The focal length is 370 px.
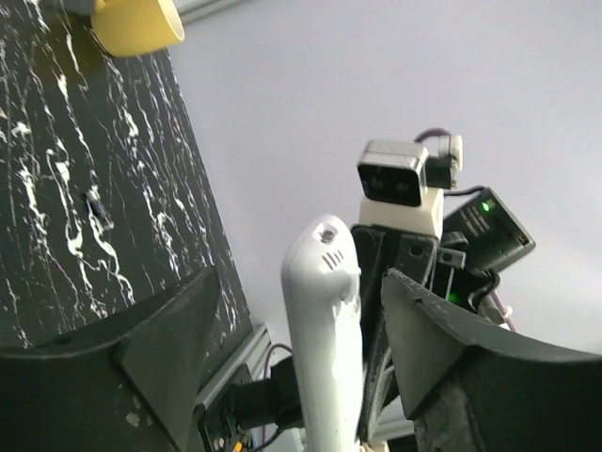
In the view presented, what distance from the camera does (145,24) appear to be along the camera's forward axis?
0.48m

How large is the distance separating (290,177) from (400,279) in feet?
2.33

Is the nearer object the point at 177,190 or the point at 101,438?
the point at 101,438

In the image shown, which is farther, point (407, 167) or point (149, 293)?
point (149, 293)

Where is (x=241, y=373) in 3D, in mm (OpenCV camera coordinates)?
(-100, 234, 595)

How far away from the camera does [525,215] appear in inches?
30.43

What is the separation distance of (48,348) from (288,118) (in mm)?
802

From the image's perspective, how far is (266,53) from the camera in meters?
0.82

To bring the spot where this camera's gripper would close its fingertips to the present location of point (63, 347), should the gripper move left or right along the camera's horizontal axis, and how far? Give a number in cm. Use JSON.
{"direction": "left", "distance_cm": 4.3}

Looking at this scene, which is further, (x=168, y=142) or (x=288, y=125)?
(x=288, y=125)

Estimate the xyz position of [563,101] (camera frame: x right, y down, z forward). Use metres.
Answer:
(0.546, -0.268, 0.757)

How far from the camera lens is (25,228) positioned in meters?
0.29

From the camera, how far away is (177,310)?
102 mm

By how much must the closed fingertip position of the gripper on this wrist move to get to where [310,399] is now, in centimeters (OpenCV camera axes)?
(0.6, 5.7, 1.3)

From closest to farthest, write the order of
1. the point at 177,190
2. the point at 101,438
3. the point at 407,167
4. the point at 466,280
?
the point at 101,438 → the point at 407,167 → the point at 466,280 → the point at 177,190

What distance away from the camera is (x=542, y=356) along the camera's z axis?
0.06 meters

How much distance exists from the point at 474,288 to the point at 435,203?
0.393ft

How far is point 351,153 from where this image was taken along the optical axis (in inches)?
31.84

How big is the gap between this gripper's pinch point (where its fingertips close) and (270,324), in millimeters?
721

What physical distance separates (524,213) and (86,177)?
802 mm

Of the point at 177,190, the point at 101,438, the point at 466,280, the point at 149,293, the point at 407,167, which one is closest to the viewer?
the point at 101,438

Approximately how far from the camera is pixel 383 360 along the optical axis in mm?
211

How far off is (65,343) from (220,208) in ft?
2.45

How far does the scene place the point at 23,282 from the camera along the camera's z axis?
0.895ft

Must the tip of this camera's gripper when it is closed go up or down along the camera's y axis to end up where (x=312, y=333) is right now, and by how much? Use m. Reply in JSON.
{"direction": "down", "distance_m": 0.021}

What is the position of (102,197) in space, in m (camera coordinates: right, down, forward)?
(-0.220, -0.035, 0.400)

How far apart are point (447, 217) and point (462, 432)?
25.6cm
